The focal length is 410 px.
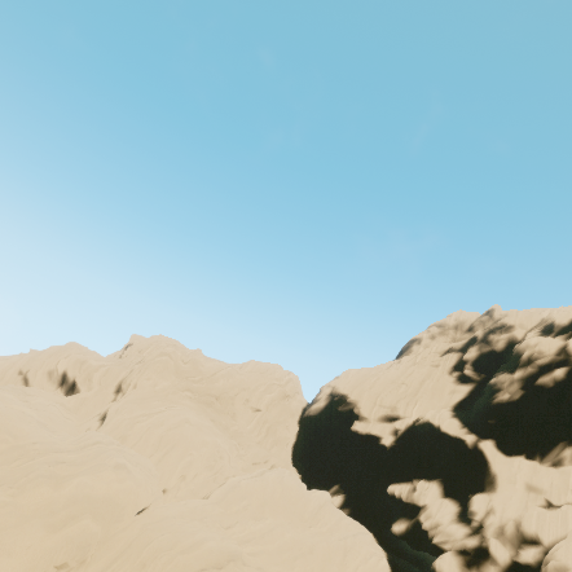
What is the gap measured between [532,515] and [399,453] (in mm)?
14274

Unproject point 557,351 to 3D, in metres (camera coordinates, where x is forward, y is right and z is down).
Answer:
(32.10, 21.19, 5.23)

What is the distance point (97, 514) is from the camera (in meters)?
23.1

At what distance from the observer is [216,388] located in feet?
155

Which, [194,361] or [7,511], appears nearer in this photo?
[7,511]

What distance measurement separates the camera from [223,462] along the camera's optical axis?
3804 cm

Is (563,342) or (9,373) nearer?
(563,342)

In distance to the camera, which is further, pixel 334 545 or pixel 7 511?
pixel 334 545

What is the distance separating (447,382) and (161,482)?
97.1 ft

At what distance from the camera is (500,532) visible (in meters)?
25.4

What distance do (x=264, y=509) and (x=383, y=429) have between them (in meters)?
15.2

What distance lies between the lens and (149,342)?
59.5m

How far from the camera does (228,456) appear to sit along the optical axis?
127 feet

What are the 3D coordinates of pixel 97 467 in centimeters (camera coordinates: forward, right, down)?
(2499, -1134, 1105)

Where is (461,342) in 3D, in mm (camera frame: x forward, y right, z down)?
(47851, 20382, 6727)

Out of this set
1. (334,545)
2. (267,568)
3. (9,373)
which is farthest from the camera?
(9,373)

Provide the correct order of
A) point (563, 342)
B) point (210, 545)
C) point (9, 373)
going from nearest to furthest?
1. point (210, 545)
2. point (563, 342)
3. point (9, 373)

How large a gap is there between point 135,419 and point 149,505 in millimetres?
9196

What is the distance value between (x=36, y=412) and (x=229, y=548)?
66.7 ft

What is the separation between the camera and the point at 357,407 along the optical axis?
1754 inches

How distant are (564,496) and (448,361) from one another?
2110cm

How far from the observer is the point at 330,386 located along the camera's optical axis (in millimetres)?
49926

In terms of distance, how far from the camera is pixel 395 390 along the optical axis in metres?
44.8
